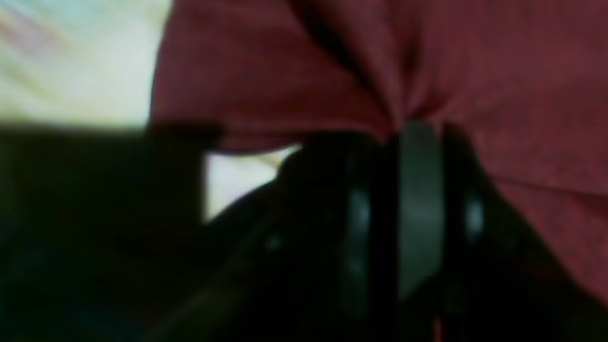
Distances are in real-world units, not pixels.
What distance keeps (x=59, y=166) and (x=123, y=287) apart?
1.05 inches

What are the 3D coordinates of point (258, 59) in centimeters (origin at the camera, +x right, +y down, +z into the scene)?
(-0.8, -2.3, 11.6)

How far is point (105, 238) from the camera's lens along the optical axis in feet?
0.386

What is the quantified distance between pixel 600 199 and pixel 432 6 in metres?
0.062

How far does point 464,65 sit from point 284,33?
0.041 metres

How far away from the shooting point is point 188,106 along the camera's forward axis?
11.8 cm

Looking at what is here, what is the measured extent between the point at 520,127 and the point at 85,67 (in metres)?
0.094

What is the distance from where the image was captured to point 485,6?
0.123 meters

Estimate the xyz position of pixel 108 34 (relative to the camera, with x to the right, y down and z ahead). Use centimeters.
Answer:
(-3.7, -2.7, 11.8)

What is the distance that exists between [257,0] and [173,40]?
0.019m

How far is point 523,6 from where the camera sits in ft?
0.407

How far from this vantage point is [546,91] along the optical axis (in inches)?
4.91

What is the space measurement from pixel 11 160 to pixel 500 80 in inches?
4.05

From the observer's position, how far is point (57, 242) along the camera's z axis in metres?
0.117

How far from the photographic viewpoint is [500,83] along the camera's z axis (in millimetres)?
123

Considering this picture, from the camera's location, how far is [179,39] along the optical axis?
11.9cm

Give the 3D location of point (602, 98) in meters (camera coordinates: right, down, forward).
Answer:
(0.075, -0.019, 0.126)

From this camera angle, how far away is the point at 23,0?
11.6 cm
